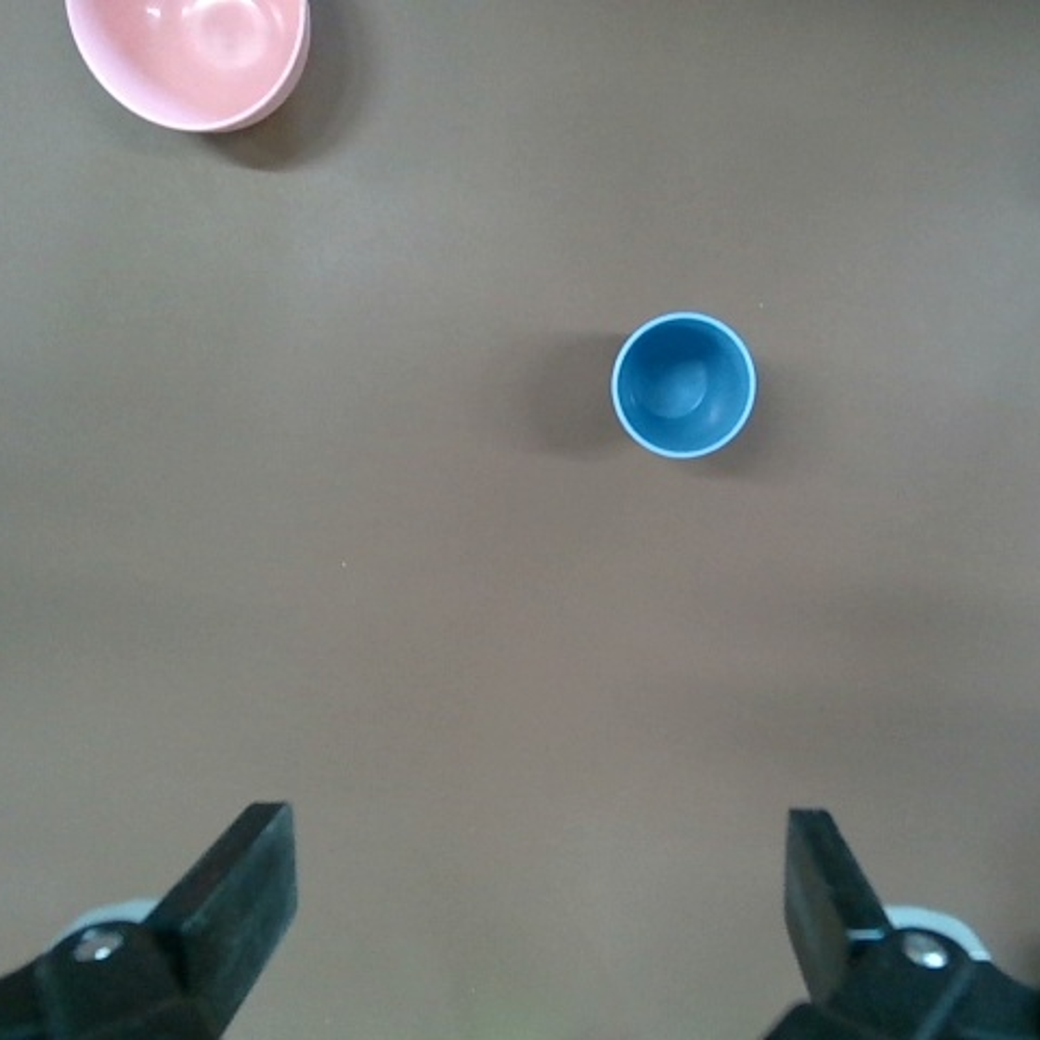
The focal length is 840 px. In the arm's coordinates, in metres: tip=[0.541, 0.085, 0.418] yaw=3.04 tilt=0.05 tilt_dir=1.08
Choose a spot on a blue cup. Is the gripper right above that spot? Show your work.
Blue cup: at (681, 373)
Where the gripper would land: (593, 510)
Gap right in the picture: about 0.060 m
Gap up in the picture: about 0.093 m
Picture right, in the arm's axes = (cos(yaw), sin(yaw)) = (cos(3.04), sin(3.04)) = (-0.995, 0.101)
Picture up, in the arm's axes = (-sin(yaw), cos(yaw)) = (-0.101, -0.995)
Move = gap right * picture right + gap up * picture up = 0.060 * (-0.995, 0.101) + 0.093 * (-0.101, -0.995) = (-0.069, -0.086) m
Target = tip + move = (0.541, 0.085) + (-0.069, -0.086) = (0.472, -0.001) m
Length of the move = sqrt((-0.069)^2 + (-0.086)^2) = 0.110 m
Lined up (within 0.02 m)? 0.110 >= 0.02, so no
